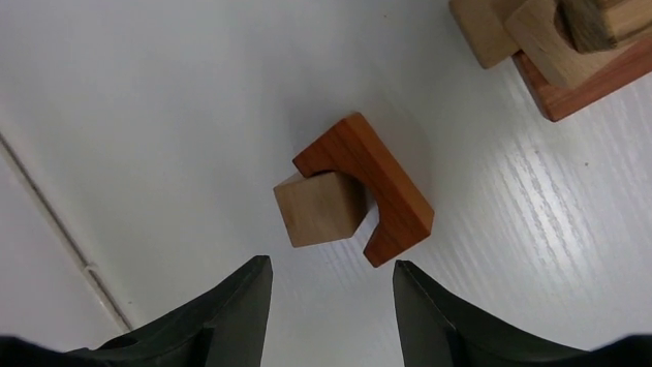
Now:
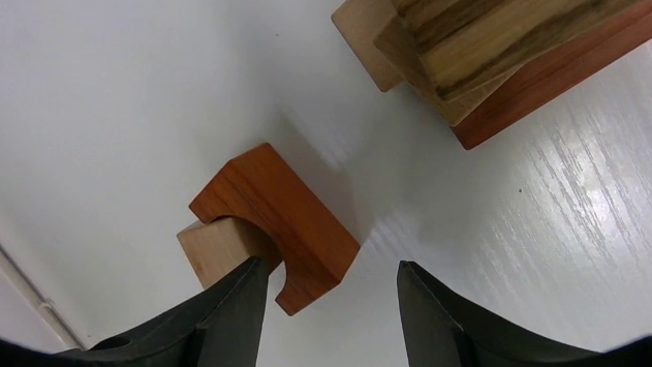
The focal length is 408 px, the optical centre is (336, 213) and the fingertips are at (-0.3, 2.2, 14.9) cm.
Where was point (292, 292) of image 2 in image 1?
[382, 242]
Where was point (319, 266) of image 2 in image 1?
[413, 218]
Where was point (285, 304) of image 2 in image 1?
[372, 255]
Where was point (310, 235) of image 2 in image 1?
[404, 192]
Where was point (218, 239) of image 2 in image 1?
[317, 193]
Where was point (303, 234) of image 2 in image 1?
[400, 189]
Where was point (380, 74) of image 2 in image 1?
[486, 53]
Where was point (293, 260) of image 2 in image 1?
[389, 212]
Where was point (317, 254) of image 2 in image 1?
[411, 207]
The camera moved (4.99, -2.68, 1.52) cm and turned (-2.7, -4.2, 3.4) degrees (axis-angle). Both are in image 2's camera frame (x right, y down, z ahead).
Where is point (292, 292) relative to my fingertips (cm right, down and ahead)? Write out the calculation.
In image 1: (382, 242)
Lens distortion: small
Without the rotation = (382, 242) rotated by (2.7, 4.2, -3.4) degrees = (414, 219)
Disparity in x = 414 − 292 = 122 px
Pixels from centre = 414 − 336 = 78 px
Depth = (focal length × move right − pixels from centre × move ahead) / disparity = (408 × 4.99 − 78 × 1.52) / 122 = (2035.92 − 118.56) / 122 = 1917.36 / 122 = 15.7 cm
Right of the camera = (x − centre x) × depth / focal length = (292 − 336) × 15.7 / 408 = -1.7 cm
Down from the camera = (y − centre y) × depth / focal length = (292 − 213) × 15.7 / 408 = 3.0 cm
From the fingertips = (right, down, depth) − fingertips = (-1.7, 3.0, 15.7) − (-0.3, 2.2, 14.9) = (-1.4, 0.8, 0.8) cm
Between the fingers? maybe
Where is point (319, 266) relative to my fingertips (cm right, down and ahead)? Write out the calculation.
In image 1: (413, 218)
Lens distortion: small
Without the rotation = (413, 218) rotated by (2.7, 4.2, -3.4) degrees = (444, 193)
Disparity in x = 444 − 319 = 125 px
Pixels from centre = 444 − 336 = 108 px
Depth = (focal length × move right − pixels from centre × move ahead) / disparity = (408 × 4.99 − 108 × 1.52) / 125 = (2035.92 − 164.16) / 125 = 1871.76 / 125 = 15.0 cm
Right of the camera = (x − centre x) × depth / focal length = (319 − 336) × 15.0 / 408 = -0.6 cm
Down from the camera = (y − centre y) × depth / focal length = (266 − 213) × 15.0 / 408 = 1.9 cm
From the fingertips = (right, down, depth) − fingertips = (-0.6, 1.9, 15.0) − (-0.3, 2.2, 14.9) = (-0.3, -0.3, 0.1) cm
Between the fingers? yes
